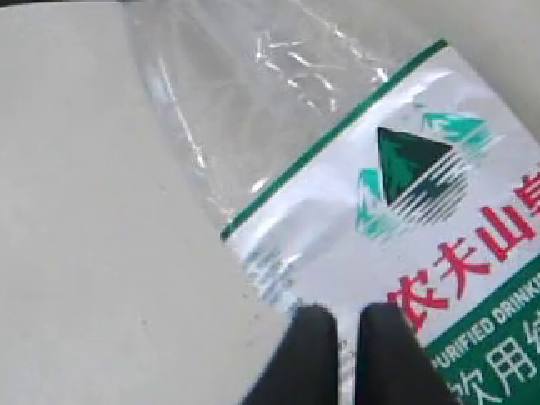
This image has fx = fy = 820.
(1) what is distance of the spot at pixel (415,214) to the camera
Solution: 6.7 inches
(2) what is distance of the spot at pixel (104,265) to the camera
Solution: 11.5 inches
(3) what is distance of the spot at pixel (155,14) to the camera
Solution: 8.2 inches
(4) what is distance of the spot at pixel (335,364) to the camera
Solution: 3.9 inches
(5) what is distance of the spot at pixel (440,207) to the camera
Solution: 6.7 inches
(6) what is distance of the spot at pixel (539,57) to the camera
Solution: 8.0 inches
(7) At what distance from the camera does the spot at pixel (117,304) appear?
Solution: 11.6 inches
